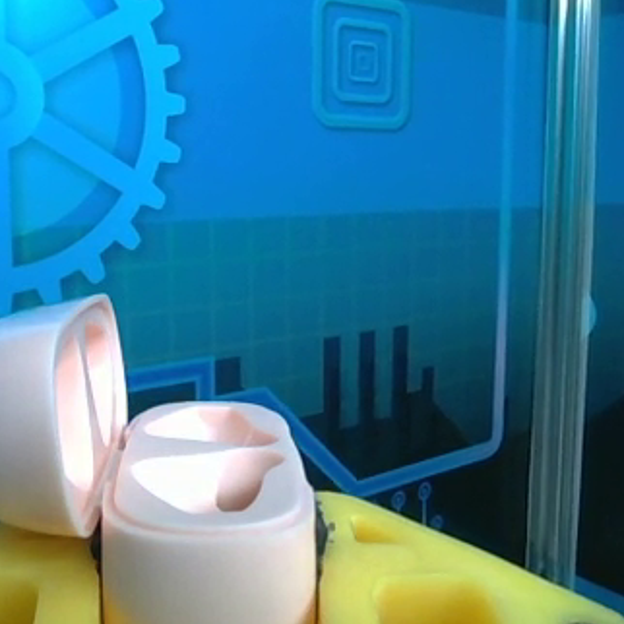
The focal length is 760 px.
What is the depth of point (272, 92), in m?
0.610
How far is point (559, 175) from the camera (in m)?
0.790
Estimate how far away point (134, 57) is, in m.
0.543
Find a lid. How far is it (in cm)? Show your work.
Position in the image: (31, 390)
Edge pixels: (19, 313), (43, 531)
Size in the image = sqrt((43 - 19)**2 + (531 - 313)**2) = 219 px
True size ~ 2.1 cm
Depth = focal length * true size / size in the image = 760 * 2.1 / 219 = 7.3 cm
